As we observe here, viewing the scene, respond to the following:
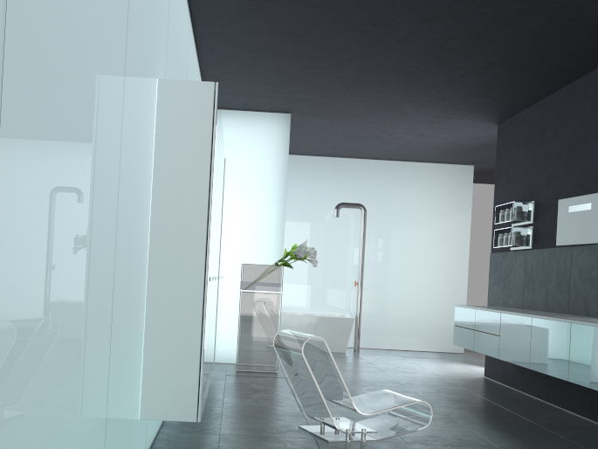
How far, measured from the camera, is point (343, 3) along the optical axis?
7044 mm

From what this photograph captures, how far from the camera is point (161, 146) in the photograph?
5.03 m

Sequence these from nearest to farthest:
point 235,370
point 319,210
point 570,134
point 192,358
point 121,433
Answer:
point 121,433 < point 192,358 < point 570,134 < point 235,370 < point 319,210

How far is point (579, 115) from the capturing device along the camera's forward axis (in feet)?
29.9

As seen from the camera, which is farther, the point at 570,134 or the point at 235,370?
the point at 235,370

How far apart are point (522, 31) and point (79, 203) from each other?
5.92 metres

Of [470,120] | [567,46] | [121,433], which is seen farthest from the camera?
[470,120]

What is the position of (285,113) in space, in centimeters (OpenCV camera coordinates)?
(-21, -164, 1167)

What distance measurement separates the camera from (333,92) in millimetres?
10317

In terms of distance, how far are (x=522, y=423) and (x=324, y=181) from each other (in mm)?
8461

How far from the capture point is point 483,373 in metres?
12.1

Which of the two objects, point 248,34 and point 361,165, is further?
point 361,165

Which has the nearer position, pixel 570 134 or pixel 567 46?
pixel 567 46

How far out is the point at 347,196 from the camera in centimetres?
1555

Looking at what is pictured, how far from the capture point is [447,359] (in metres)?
14.1

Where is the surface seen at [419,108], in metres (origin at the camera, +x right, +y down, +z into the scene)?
(1.68, -1.61, 11.06)

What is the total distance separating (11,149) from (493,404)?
789 centimetres

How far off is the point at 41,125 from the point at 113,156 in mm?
1257

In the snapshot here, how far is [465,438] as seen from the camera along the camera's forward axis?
6768 millimetres

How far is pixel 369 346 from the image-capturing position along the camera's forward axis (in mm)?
15394

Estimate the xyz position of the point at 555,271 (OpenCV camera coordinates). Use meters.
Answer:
(3.04, 0.56, 9.34)

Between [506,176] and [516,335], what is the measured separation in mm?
3525

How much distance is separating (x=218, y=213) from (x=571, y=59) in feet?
14.1
